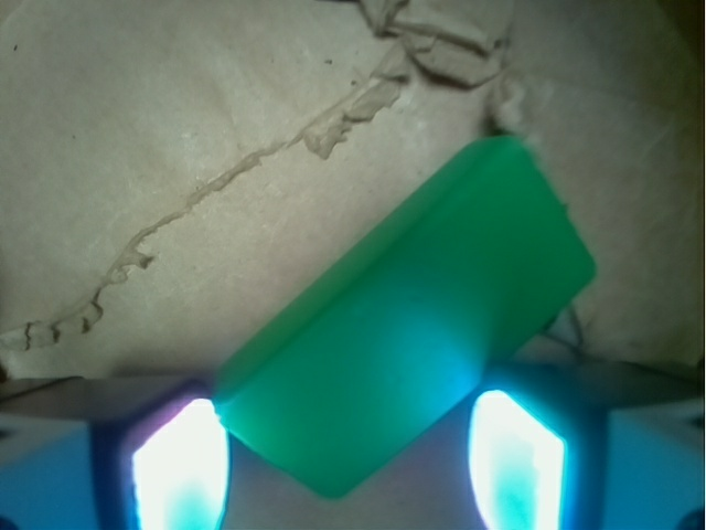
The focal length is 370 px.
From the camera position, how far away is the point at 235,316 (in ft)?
0.293

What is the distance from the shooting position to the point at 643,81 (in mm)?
77

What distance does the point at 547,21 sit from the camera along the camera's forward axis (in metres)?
0.076

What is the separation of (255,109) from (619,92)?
0.278 ft

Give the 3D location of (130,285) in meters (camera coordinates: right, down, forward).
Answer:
(-0.050, 0.004, 0.088)

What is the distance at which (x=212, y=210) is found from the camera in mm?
86

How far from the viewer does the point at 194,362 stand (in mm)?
91

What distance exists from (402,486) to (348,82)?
0.104 meters

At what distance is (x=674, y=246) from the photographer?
8.3 cm

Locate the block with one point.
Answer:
(408, 342)

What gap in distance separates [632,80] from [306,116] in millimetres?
77

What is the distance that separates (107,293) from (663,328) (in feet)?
0.467

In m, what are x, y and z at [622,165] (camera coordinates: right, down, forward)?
(0.068, -0.025, 0.080)

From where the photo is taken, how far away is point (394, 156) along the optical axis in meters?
0.083

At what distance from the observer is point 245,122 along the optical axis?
83 millimetres
